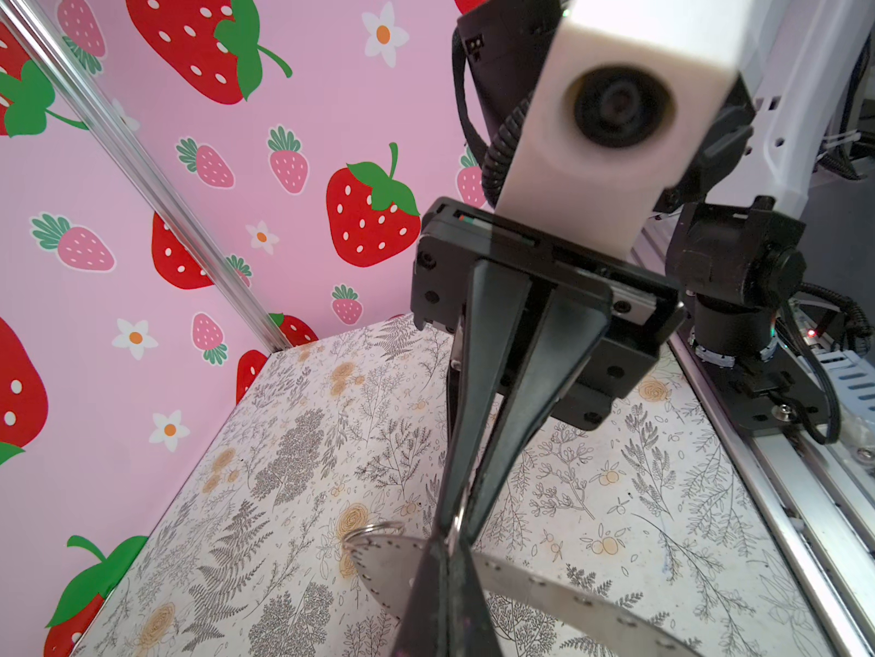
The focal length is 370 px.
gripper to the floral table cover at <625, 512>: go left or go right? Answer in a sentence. Relative to the end effector, the floral table cover at <625, 512> falls on the right.
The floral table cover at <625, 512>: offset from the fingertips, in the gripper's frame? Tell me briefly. Move 15.2 centimetres right, 16.8 centimetres down and 15.4 centimetres forward.
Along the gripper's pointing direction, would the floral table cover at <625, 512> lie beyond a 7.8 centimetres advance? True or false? true
